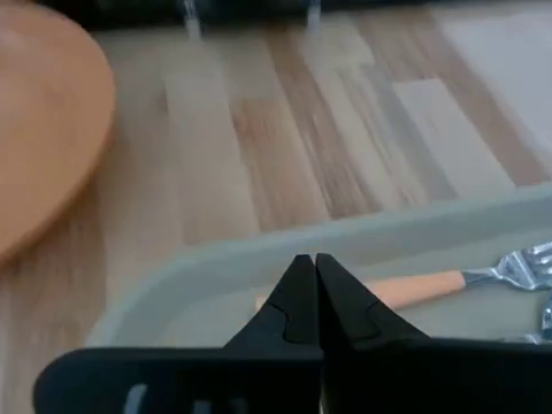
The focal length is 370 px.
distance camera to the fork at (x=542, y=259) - 19.9 centimeters
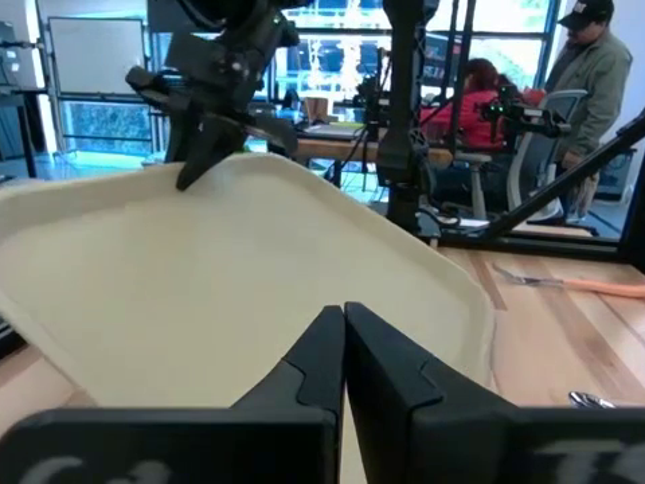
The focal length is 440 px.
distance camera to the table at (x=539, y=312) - 53.8 centimeters
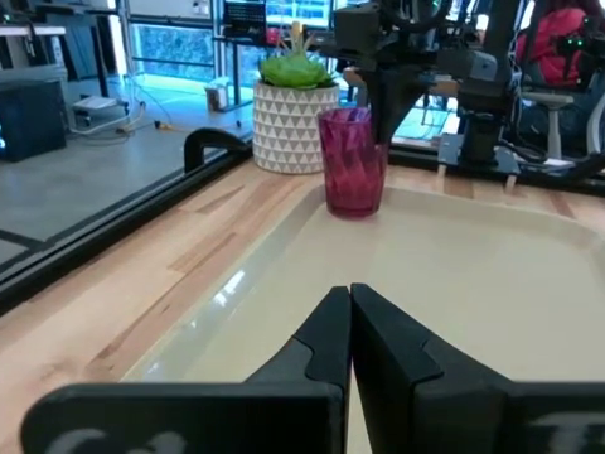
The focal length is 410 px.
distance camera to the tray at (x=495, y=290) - 37.9 centimeters
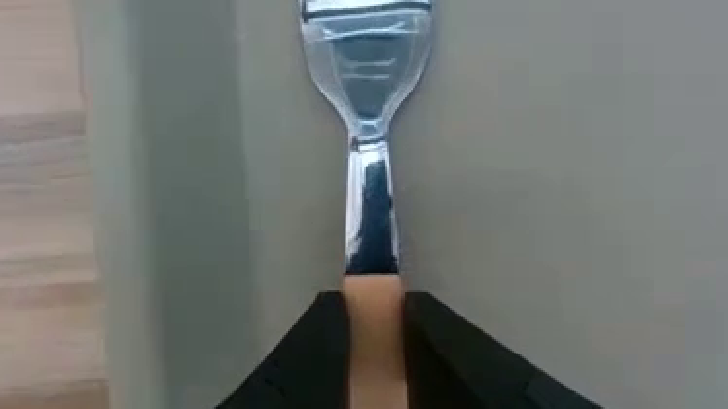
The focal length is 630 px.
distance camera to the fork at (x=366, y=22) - 10.6 centimeters
